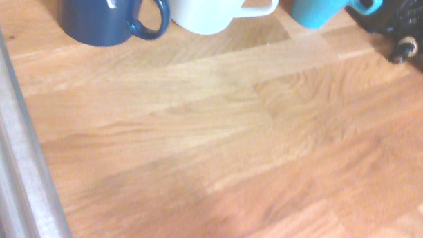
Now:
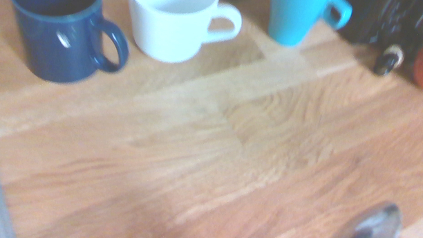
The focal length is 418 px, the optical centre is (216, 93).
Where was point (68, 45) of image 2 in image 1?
[114, 7]
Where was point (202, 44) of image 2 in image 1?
[233, 19]
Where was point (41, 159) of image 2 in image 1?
[80, 119]
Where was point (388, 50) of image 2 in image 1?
[404, 40]
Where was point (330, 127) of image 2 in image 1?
[352, 108]
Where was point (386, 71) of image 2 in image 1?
[400, 59]
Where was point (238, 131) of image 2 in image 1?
[268, 106]
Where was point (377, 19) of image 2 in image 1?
[397, 8]
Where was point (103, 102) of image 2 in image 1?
[137, 68]
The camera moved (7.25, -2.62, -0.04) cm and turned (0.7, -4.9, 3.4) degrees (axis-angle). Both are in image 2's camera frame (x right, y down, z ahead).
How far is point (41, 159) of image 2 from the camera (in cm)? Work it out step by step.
Match in image 1: (80, 119)
Lens distortion: small
Corrected for the turn = (80, 119) rotated by (-0.7, 4.9, -3.4) degrees = (120, 130)
Disparity in x = 120 - 41 = 79 px
Pixels from centre = 120 - 216 = -96 px
Depth = (focal length * move right - pixels from centre * move ahead) / disparity = (418 * 7.25 - (-96) * (-0.04)) / 79 = (3030.5 - 3.84) / 79 = 3026.66 / 79 = 38.3 cm
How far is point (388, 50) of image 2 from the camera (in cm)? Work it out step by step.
Match in image 1: (404, 40)
Lens distortion: small
Corrected for the turn = (404, 40) rotated by (-0.7, 4.9, -3.4) degrees = (445, 30)
Disparity in x = 445 - 388 = 57 px
Pixels from centre = 445 - 216 = 229 px
Depth = (focal length * move right - pixels from centre * move ahead) / disparity = (418 * 7.25 - 229 * (-0.04)) / 57 = (3030.5 - (-9.16)) / 57 = 3039.66 / 57 = 53.3 cm
